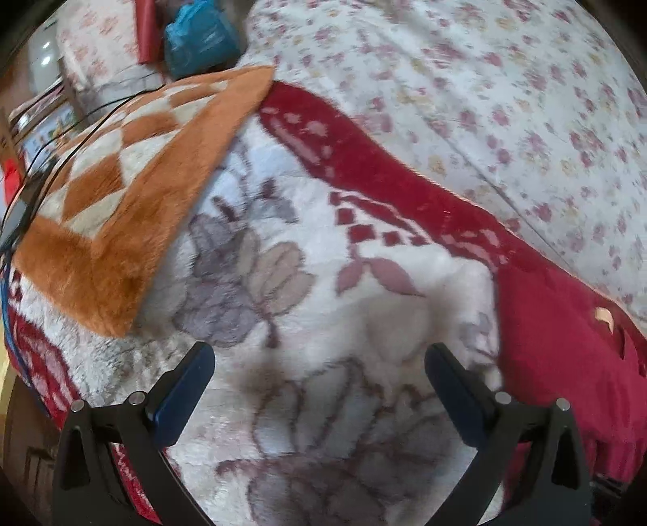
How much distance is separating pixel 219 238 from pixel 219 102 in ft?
0.552

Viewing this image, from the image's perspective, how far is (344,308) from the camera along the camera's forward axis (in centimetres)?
19.1

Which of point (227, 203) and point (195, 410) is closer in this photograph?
point (195, 410)

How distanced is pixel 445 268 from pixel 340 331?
115mm

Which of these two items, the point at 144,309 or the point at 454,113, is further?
the point at 454,113

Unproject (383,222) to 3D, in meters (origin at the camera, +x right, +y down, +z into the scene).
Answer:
(0.069, -0.053, 0.262)

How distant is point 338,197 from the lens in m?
0.273

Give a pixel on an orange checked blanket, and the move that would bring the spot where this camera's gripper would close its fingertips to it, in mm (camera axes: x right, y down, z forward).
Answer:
(121, 202), offset (-157, -89, 14)

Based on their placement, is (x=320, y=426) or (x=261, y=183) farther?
(x=261, y=183)

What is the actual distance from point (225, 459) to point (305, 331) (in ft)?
0.361

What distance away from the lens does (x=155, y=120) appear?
0.194 meters

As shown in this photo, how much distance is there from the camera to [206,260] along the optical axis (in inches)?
7.25

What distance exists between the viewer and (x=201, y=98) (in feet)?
0.737

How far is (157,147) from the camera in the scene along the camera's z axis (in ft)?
0.570

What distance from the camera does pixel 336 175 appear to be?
276 millimetres

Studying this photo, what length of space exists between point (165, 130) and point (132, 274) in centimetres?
15.7

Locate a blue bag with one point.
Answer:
[198,36]

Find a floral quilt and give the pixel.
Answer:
[485,101]

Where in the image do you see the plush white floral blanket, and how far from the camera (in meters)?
[303,304], 0.195 meters

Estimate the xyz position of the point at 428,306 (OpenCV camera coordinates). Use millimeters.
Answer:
(87, 28, 184)

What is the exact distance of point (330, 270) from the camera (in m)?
0.220
